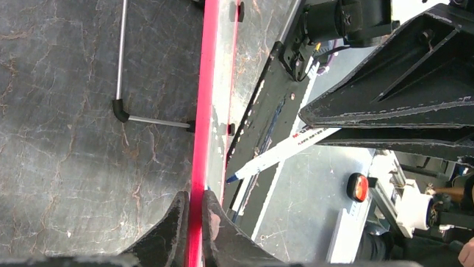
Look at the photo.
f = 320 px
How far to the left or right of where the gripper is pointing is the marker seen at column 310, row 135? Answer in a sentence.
Centering the tool tip on the marker seen at column 310, row 135 calls for a sideways translation of 64 mm right.
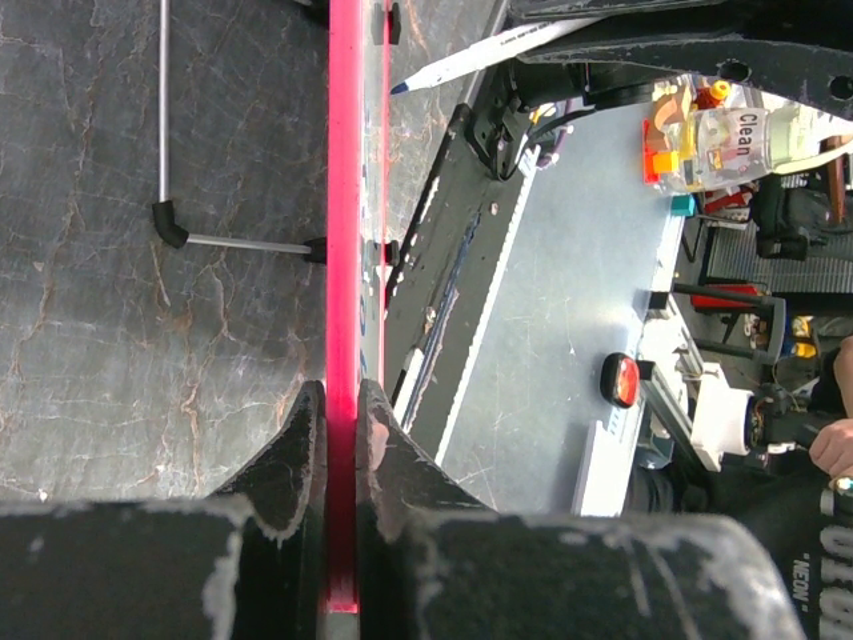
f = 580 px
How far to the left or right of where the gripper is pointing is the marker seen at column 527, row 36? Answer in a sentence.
Centering the tool tip on the marker seen at column 527, row 36 calls for a sideways translation of 71 mm right.
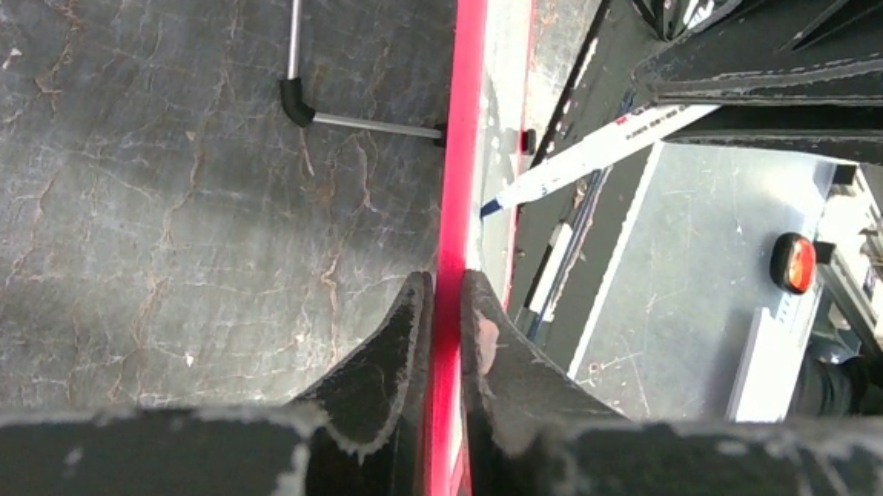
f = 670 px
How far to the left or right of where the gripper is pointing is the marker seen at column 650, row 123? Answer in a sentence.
Centering the tool tip on the marker seen at column 650, row 123 calls for a sideways translation of 54 mm right.
